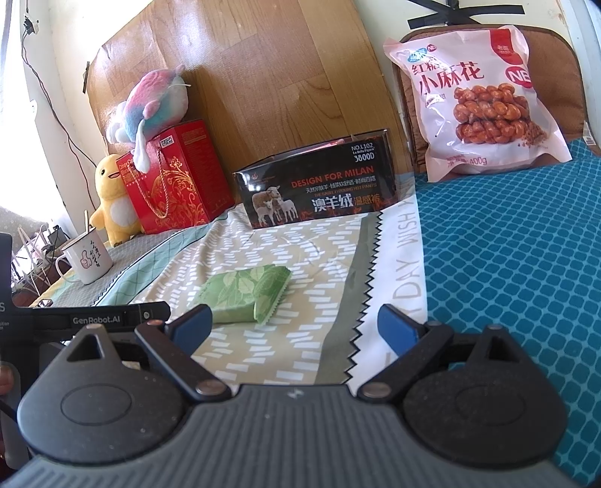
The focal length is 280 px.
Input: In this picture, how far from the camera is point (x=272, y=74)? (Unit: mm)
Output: Approximately 427mm
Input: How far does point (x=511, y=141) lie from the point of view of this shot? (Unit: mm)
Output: Approximately 239mm
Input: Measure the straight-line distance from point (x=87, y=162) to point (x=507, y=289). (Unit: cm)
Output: Approximately 104.6cm
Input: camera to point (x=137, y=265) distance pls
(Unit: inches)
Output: Approximately 14.8in
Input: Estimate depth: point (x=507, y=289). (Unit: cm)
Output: Approximately 13.6cm
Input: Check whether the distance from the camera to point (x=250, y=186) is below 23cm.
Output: No
